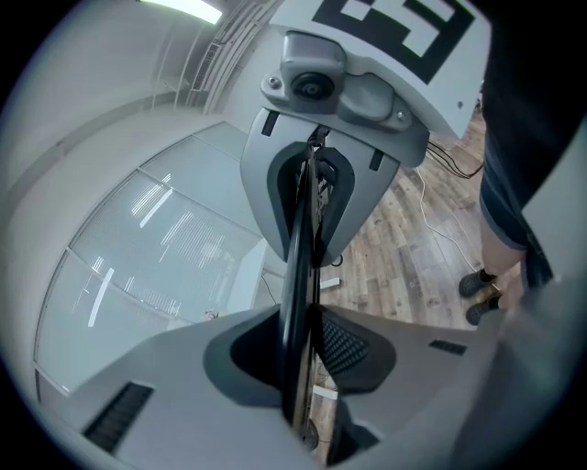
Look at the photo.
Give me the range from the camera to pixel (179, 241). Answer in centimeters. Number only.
97.6

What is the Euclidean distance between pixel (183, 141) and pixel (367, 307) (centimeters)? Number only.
270.5

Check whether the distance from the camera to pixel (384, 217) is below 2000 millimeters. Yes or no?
Yes

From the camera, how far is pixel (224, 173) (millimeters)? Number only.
1572

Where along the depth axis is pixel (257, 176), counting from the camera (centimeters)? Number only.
8.6

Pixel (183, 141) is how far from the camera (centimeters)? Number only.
135.1

